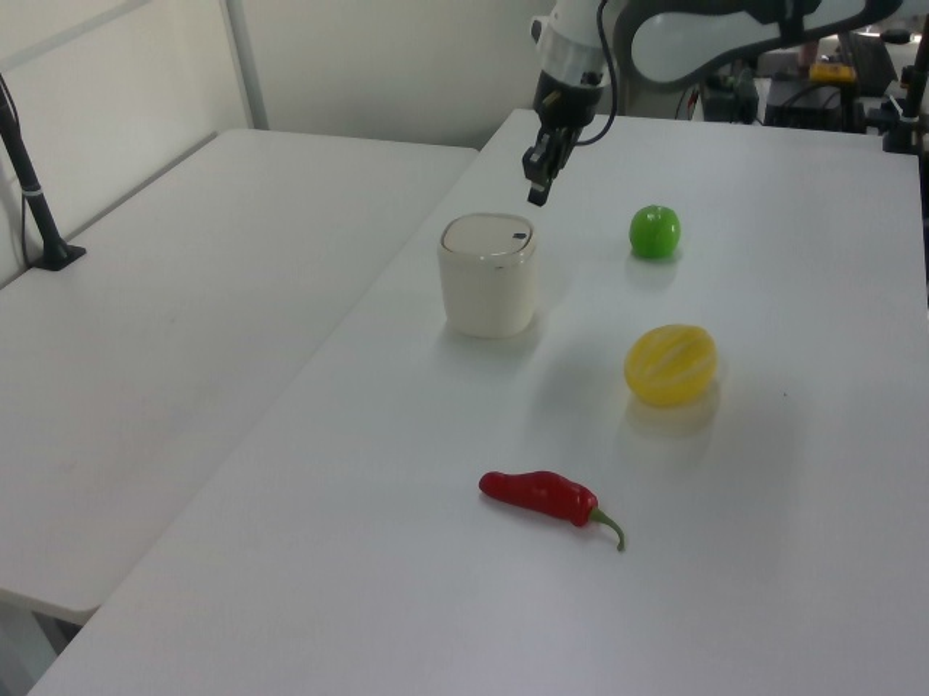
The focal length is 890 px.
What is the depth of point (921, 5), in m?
0.81
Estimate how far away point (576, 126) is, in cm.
101.9
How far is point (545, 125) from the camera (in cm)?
102.4
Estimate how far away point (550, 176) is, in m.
1.09
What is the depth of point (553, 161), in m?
1.08
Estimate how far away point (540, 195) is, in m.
1.11
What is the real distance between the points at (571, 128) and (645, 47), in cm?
19.1
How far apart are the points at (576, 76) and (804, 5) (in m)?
0.25
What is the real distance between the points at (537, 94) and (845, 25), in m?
0.34
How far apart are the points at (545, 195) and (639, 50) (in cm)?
29.4
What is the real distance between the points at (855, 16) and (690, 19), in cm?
14.5
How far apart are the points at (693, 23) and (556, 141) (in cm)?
25.0
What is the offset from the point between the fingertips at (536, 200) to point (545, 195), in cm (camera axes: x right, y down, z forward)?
0.9, -0.4, -2.0
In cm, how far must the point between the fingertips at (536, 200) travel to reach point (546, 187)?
3.1
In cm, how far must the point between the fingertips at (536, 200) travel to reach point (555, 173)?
4.9
